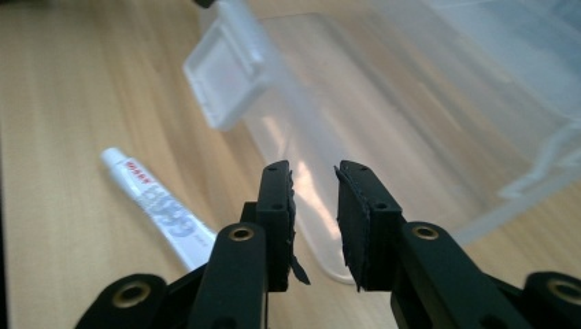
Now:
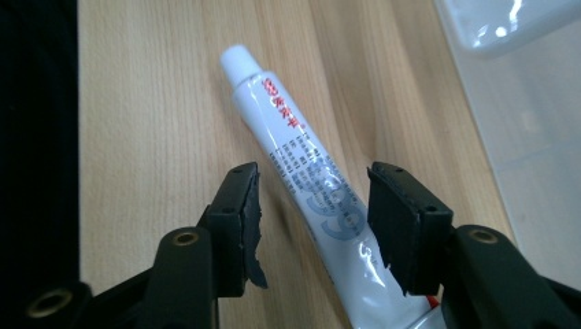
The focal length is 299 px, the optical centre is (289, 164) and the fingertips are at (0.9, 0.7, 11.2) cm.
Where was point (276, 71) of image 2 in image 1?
[140, 158]
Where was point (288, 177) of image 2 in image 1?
[148, 210]
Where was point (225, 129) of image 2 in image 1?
[111, 196]
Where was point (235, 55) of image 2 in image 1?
[110, 152]
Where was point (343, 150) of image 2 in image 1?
[187, 194]
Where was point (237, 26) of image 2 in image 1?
[114, 137]
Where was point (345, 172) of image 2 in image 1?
[190, 206]
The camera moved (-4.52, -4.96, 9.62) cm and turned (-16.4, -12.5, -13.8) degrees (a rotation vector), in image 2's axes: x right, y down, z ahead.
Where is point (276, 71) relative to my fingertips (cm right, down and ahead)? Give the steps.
In image 1: (140, 158)
Lens distortion: small
Corrected for the turn = (140, 158) rotated by (16.4, 12.5, 13.8) degrees = (224, 46)
Shift in x = 224 - 276 = -52 px
Pixels from centre = 224 - 289 = -65 px
Depth = (focal length · move right - pixels from centre · move ahead) / shift = (299 · (-4.52) - (-65) · 9.62) / (-52) = (-1351.48 - (-625.3)) / (-52) = -726.18 / (-52) = 14.0 cm
Right of the camera = (x - centre x) · depth / focal length = (276 - 289) · 14.0 / 299 = -0.6 cm
Down from the camera = (y - centre y) · depth / focal length = (71 - 164) · 14.0 / 299 = -4.4 cm
From the fingertips = (right, down, depth) - fingertips = (-0.6, -4.4, 14.0) - (0.9, 0.7, 11.2) = (-1.5, -5.1, 2.8) cm
Between the fingers? no
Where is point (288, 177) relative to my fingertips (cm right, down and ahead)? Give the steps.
In image 1: (148, 210)
Lens distortion: small
Corrected for the turn = (148, 210) rotated by (16.4, 12.5, 13.8) degrees = (224, 99)
Shift in y = 99 - 177 = -78 px
Pixels from centre = 99 - 164 = -65 px
Depth = (focal length · move down - pixels from centre · move ahead) / shift = (299 · (-4.96) - (-65) · 9.62) / (-78) = (-1483.04 - (-625.3)) / (-78) = -857.74 / (-78) = 11.0 cm
Right of the camera = (x - centre x) · depth / focal length = (288 - 289) · 11.0 / 299 = 0.0 cm
Down from the camera = (y - centre y) · depth / focal length = (177 - 164) · 11.0 / 299 = 0.5 cm
From the fingertips = (right, down, depth) - fingertips = (0.0, 0.5, 11.0) - (0.9, 0.7, 11.2) = (-0.9, -0.2, -0.2) cm
Between the fingers? yes
